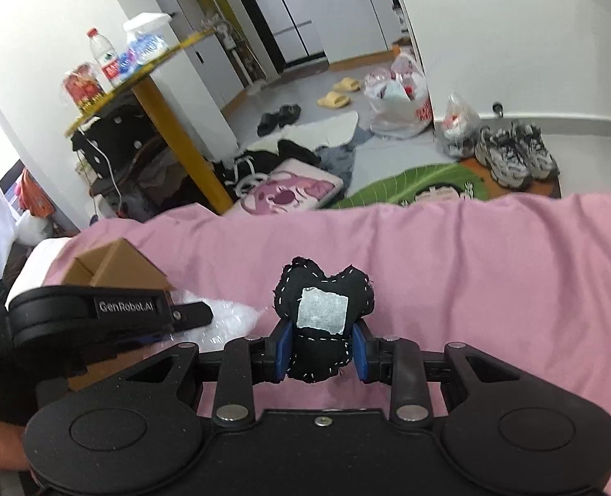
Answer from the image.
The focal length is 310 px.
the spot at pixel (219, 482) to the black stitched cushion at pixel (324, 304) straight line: 9.4 centimetres
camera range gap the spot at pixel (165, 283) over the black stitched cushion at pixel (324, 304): 17.5 centimetres
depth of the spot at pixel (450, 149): 93.0 centimetres
